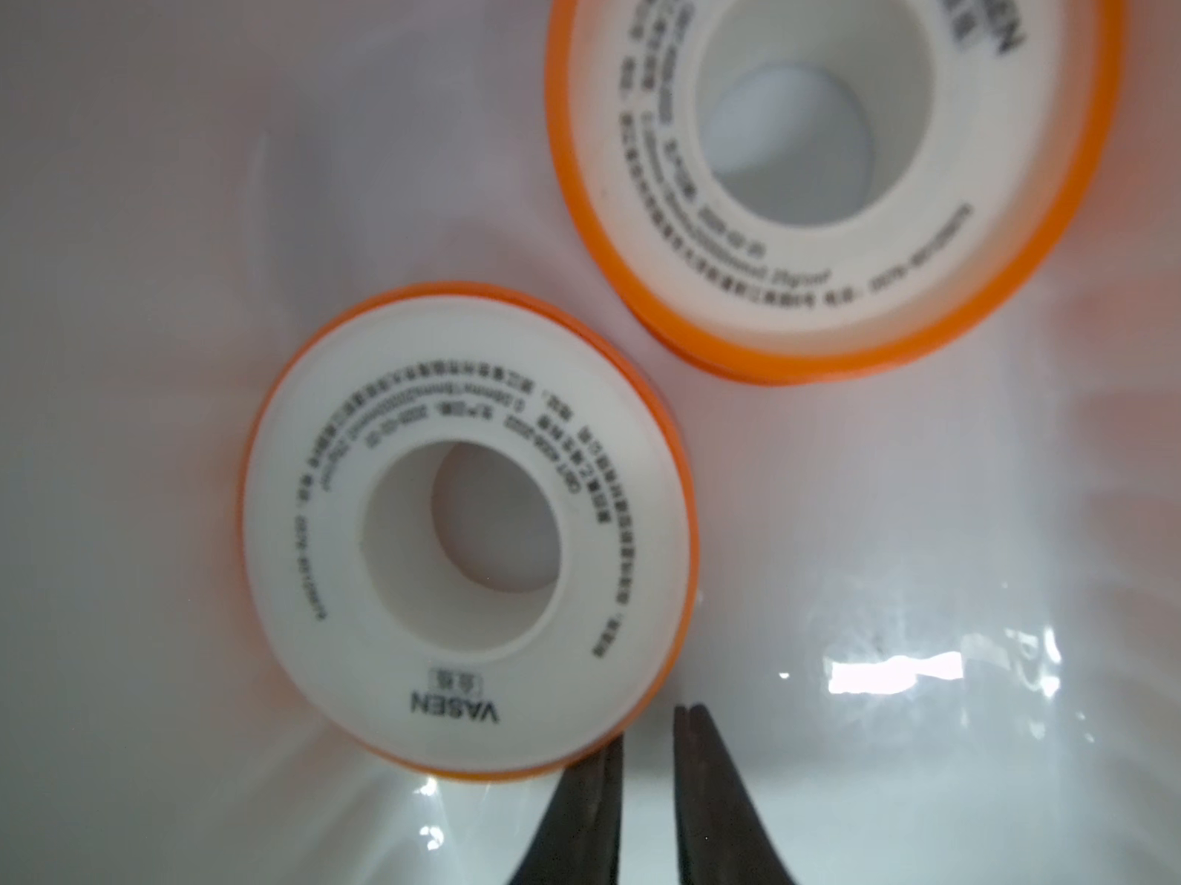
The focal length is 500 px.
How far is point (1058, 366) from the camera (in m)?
0.080
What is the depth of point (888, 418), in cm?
8.8
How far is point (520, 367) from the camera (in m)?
0.067
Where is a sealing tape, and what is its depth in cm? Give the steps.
Pixel: (475, 682)
Edge pixels: (440, 285), (496, 779)
Apparent span = √((496 − 440)² + (779 − 285)²) = 497 px
True span ≈ 6.9 cm
Distance from the camera = focal length × true span ÷ apparent span = 500 × 6.9 ÷ 497 = 6.9 cm
